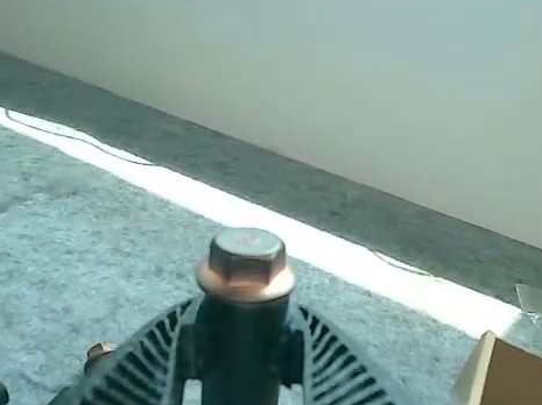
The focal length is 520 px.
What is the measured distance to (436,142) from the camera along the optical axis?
454 millimetres

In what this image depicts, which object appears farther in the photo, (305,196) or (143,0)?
(143,0)

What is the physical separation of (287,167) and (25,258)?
250 mm

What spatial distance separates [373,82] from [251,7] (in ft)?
0.418

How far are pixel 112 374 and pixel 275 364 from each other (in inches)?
1.44

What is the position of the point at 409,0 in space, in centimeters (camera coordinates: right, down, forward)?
(10.9, -15.9, 41.6)

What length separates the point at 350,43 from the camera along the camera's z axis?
44.8 centimetres

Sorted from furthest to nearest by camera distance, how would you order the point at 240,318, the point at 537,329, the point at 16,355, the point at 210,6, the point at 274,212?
the point at 210,6 → the point at 274,212 → the point at 537,329 → the point at 16,355 → the point at 240,318

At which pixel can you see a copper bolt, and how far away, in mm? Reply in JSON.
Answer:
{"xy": [245, 265], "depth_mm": 105}

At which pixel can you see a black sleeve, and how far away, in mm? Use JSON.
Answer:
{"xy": [240, 381], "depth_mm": 113}

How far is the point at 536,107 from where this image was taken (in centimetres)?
41.2

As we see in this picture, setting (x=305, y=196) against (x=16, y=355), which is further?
(x=305, y=196)

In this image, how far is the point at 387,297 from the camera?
353 millimetres

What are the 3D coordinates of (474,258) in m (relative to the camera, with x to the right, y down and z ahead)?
(0.162, 0.045, 0.416)

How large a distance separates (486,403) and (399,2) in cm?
30.1

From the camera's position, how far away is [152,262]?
33.8 cm

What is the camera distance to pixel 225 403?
0.116 metres

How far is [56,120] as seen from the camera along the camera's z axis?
48.6 centimetres

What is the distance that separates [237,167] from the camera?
1.558 ft
